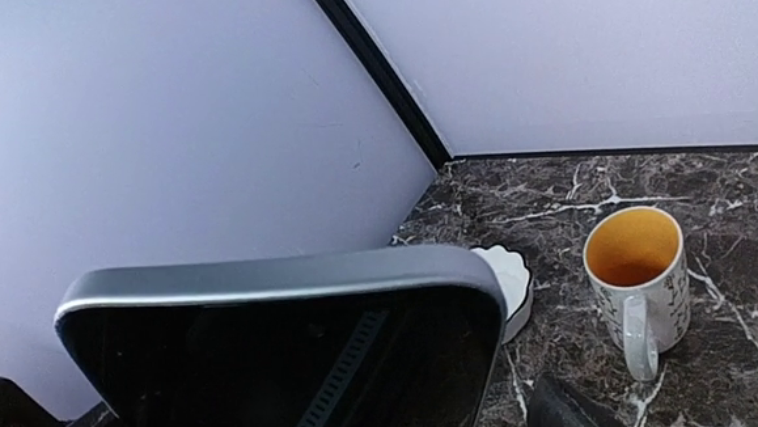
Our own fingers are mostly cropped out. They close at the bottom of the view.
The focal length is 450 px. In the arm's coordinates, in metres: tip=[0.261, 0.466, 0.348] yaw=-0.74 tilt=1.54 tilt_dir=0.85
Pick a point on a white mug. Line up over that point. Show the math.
White mug: pixel (635, 256)
Where the gripper would land: below the picture
Gap right in the picture: about 0.148 m
Gap up in the picture: about 0.220 m
Picture right, in the arm's axes = (cos(yaw), sin(yaw)) = (cos(-0.74), sin(-0.74)) = (0.738, -0.674)
Picture up, in the arm's axes = (-sin(yaw), cos(yaw)) = (0.674, 0.738)
Move = gap right * picture right + gap up * picture up = 0.148 * (0.738, -0.674) + 0.220 * (0.674, 0.738) = (0.258, 0.063) m
Target = tip + move = (0.261, 0.466) + (0.258, 0.063) = (0.519, 0.529) m
Length of the move = sqrt(0.258^2 + 0.063^2) = 0.266 m
Lined up before the move (within 0.02 m)? 0.266 >= 0.02, so no
